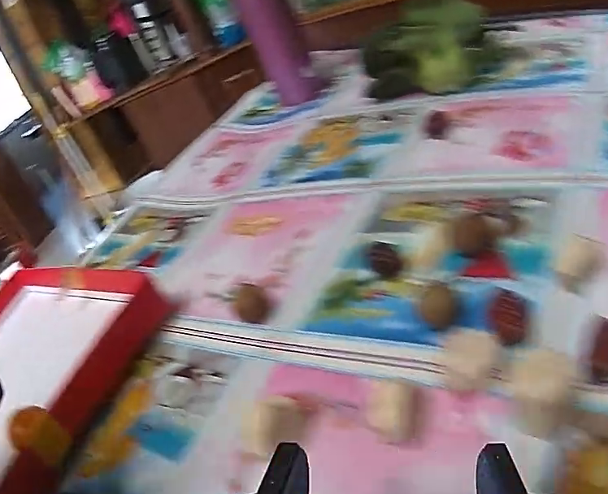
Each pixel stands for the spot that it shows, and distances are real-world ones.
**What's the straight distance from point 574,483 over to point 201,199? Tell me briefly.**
Just about 41.2 centimetres.

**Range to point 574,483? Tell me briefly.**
13.9 centimetres, roughly.

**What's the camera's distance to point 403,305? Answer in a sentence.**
It's 25.0 centimetres away.

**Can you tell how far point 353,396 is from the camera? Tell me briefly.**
About 21.5 centimetres.

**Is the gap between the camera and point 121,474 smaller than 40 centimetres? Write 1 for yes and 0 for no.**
1

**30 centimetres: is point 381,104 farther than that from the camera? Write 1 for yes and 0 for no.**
1

